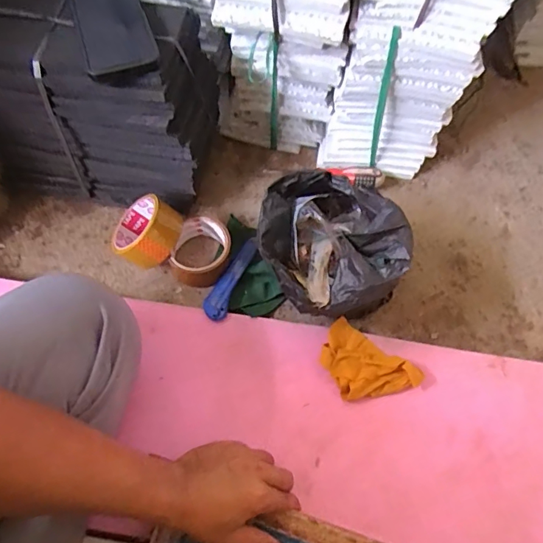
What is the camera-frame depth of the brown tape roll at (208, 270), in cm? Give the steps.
Opposite edges: (200, 216), (200, 287)
Actual size across the view ≈ 10.0 cm
Apparent size = 287 - 216 = 71 px
Focal length ≈ 470 px
Depth = focal length * actual size / apparent size = 470 * 10.0 / 71 = 66.2 cm
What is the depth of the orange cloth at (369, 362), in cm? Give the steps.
Opposite edges: (330, 326), (419, 385)
Actual size across the view ≈ 13.7 cm
Apparent size = sqrt((419 - 330)^2 + (385 - 326)^2) = 107 px
Depth = focal length * actual size / apparent size = 470 * 13.7 / 107 = 60.2 cm
